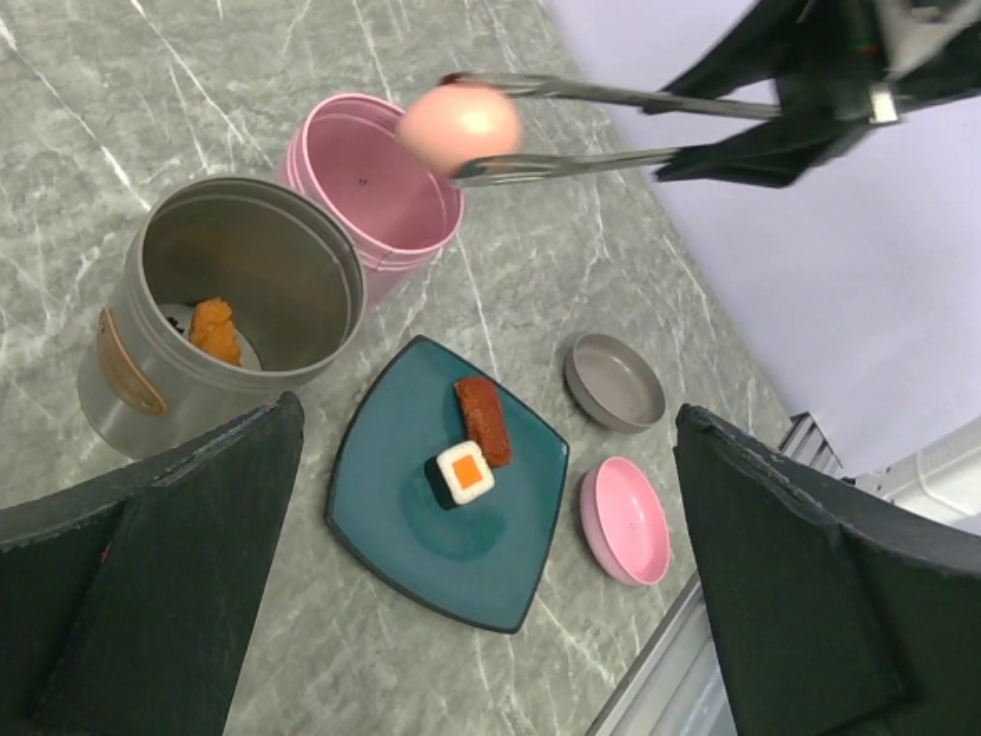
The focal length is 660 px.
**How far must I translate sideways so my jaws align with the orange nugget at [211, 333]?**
17.3cm left.

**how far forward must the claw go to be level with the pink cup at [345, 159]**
28.7cm.

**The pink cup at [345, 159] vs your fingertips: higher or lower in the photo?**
Higher.

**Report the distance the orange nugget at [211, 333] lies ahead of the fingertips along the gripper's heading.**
16.2cm.

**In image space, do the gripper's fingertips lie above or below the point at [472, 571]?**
Above.

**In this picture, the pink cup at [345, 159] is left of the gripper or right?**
Left.

